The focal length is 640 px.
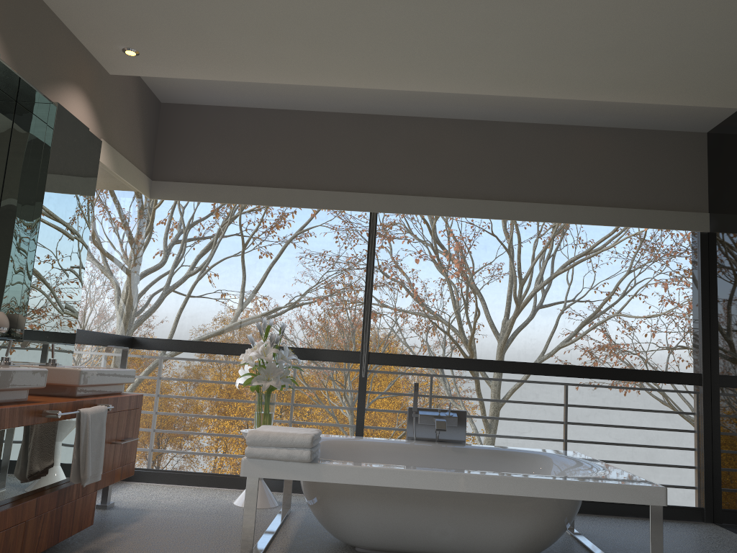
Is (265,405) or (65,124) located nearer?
(65,124)

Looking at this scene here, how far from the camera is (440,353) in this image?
260 inches

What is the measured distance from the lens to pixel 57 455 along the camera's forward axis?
302 centimetres

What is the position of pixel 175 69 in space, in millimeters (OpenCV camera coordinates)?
(-1253, -1301, 4139)

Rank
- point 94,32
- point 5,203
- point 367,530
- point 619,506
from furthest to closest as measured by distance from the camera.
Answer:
point 619,506 > point 94,32 > point 5,203 > point 367,530

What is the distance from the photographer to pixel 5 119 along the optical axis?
11.5 feet

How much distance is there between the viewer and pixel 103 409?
3.18 metres

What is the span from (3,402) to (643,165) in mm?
4648

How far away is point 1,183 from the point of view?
3.50m

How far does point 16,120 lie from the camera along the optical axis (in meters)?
3.56

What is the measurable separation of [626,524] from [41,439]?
12.4 ft

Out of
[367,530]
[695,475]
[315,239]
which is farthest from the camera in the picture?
[695,475]

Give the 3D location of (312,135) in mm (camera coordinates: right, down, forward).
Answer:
(-452, -1089, 5176)

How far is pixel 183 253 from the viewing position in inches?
821

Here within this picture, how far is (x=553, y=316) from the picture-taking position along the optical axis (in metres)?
6.70

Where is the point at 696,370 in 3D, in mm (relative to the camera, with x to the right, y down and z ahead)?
(4486, 1373, 8734)

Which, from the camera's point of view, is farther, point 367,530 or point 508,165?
point 508,165

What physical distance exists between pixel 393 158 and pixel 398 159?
4 cm

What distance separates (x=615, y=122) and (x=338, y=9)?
8.97 ft

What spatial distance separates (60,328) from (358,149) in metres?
2.58

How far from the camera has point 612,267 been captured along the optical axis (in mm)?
6960

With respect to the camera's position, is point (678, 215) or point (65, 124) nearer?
point (65, 124)

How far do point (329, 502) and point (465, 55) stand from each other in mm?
2585
